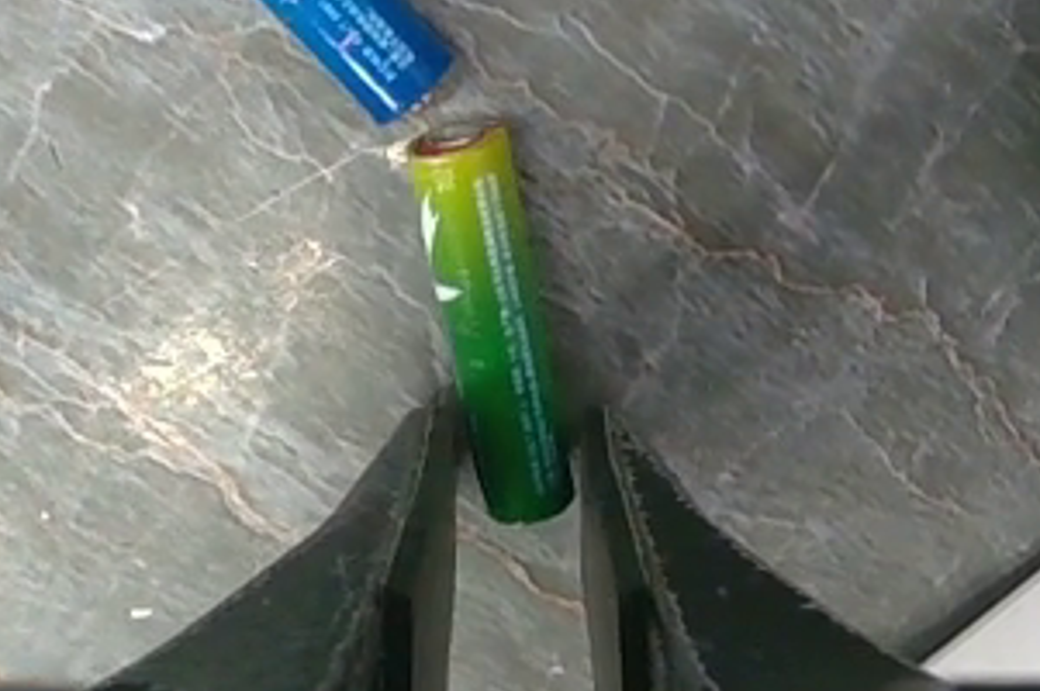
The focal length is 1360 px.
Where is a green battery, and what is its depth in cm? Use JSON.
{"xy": [495, 319], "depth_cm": 14.1}
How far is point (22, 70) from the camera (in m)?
0.138
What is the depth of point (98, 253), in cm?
14.5
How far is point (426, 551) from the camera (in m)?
0.127
